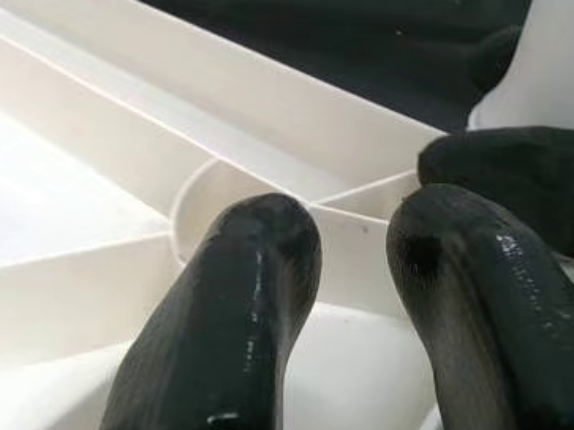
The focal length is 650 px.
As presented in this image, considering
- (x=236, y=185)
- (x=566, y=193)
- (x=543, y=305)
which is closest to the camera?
(x=543, y=305)

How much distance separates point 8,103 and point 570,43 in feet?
0.605

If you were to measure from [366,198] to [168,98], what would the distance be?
100mm

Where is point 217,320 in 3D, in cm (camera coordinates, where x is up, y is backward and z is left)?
(-1.0, -6.4, 0.7)

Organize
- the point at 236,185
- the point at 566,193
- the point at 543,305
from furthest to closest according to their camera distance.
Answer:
the point at 236,185 > the point at 566,193 > the point at 543,305

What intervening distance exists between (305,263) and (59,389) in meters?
0.088

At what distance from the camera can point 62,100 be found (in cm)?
20.5

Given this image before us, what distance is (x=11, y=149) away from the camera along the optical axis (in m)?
0.226

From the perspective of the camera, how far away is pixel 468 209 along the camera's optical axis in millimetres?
81

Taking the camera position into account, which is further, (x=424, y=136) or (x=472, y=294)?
(x=424, y=136)

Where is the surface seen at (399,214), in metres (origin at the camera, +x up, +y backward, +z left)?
(0.000, -0.097, -0.017)

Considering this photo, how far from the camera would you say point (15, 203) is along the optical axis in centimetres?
20.9

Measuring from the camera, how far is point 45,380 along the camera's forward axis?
15.8cm

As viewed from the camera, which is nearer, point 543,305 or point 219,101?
point 543,305

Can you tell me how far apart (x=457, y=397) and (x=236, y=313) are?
0.029m

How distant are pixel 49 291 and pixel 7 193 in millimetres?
69

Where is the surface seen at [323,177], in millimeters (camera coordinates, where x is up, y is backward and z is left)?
(12, -211, -12)

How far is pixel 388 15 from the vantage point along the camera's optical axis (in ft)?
0.999

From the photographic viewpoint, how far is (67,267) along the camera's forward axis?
159 millimetres

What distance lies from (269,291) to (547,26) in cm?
10.5

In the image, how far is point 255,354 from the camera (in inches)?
2.45

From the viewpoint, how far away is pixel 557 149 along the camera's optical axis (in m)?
0.125
